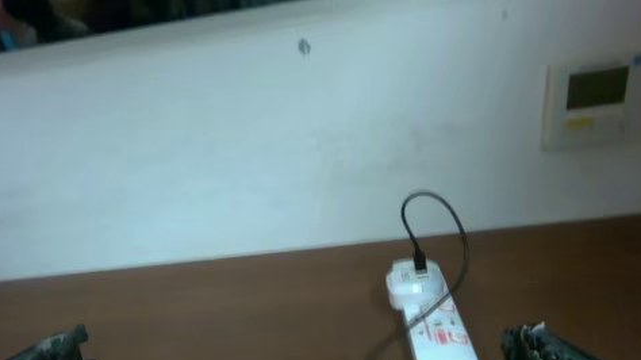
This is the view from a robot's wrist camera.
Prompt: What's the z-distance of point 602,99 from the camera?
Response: Approx. 65.6 centimetres

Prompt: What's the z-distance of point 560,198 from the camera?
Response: Approx. 72.2 centimetres

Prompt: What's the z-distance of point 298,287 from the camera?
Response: Approx. 65.8 centimetres

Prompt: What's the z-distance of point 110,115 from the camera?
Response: Approx. 67.5 centimetres

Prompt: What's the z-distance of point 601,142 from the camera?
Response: Approx. 68.1 centimetres

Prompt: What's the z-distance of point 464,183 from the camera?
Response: Approx. 71.4 centimetres

